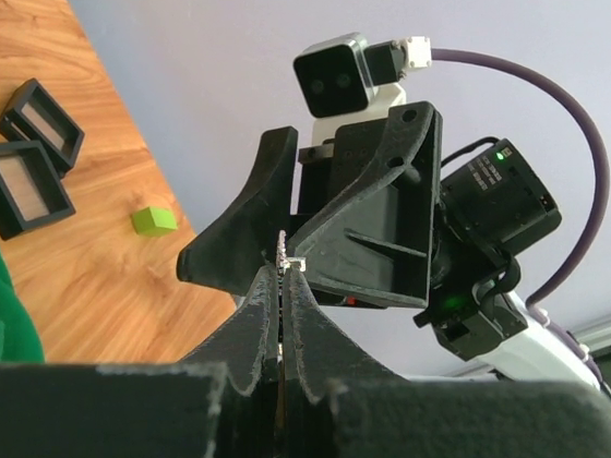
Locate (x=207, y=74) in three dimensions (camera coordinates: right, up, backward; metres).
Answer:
(-0.141, 0.222, -0.670)

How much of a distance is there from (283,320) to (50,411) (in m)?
0.07

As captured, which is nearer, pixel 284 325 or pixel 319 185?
pixel 284 325

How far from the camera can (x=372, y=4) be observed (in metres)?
0.63

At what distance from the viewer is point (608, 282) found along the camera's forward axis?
719mm

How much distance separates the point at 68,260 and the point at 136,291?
90mm

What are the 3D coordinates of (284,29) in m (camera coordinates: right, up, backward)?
(-0.030, 0.275, -0.645)

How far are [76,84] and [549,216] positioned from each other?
0.50m

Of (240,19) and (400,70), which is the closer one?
(400,70)

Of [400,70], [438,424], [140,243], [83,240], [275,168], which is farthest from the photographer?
[140,243]

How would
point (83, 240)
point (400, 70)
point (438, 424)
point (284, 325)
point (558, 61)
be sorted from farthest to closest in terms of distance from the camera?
point (558, 61), point (83, 240), point (400, 70), point (284, 325), point (438, 424)

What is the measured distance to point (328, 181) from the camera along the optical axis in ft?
0.85

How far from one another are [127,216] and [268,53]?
0.31m

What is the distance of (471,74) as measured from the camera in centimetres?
64.5

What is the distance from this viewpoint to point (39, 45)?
48.6 centimetres

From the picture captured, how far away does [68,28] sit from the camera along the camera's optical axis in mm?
560

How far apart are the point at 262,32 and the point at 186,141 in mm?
192

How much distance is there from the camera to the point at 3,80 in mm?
409

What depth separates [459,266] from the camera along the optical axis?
32.9 cm

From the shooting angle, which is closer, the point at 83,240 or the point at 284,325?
the point at 284,325

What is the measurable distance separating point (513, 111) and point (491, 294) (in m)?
0.41

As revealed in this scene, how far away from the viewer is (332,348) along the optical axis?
0.09 m

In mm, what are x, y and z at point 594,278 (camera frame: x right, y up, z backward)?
(430, -74, -718)
